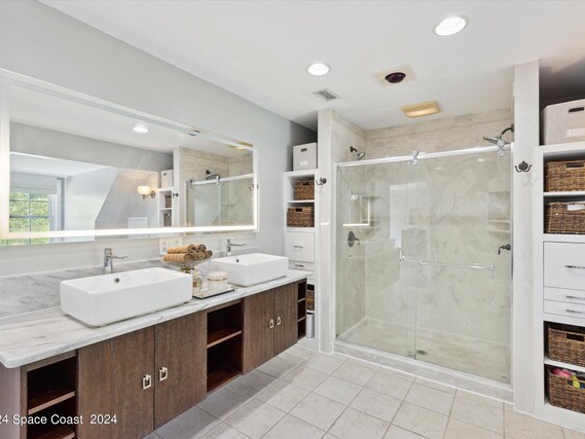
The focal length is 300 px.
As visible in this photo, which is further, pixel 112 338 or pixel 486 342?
pixel 486 342

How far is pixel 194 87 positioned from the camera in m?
2.34

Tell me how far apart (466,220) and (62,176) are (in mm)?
3236

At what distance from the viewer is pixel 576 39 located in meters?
1.80

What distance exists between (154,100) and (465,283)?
3.24m

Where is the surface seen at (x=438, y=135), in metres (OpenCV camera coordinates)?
(1.62, -0.93, 3.32)

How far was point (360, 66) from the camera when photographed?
85.6 inches

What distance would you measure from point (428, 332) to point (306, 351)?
126 centimetres

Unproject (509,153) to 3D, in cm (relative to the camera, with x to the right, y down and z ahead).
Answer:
(171, -52, 235)

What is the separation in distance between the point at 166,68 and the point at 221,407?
2.43m

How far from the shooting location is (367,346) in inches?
118

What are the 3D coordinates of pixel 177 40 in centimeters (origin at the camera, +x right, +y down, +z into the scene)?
(-71, -111, 189)

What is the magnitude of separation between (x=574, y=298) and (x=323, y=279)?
1884mm

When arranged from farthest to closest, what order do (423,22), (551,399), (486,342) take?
(486,342) > (551,399) > (423,22)

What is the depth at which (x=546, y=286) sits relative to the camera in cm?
198

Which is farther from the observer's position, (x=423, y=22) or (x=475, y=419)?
(x=475, y=419)

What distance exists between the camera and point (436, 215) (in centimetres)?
300

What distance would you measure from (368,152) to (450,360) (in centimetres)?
242

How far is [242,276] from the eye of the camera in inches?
84.2

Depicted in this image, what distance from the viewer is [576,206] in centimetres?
190

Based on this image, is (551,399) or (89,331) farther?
(551,399)

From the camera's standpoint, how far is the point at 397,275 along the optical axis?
10.5 feet

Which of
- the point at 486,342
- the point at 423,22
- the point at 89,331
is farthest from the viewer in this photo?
the point at 486,342
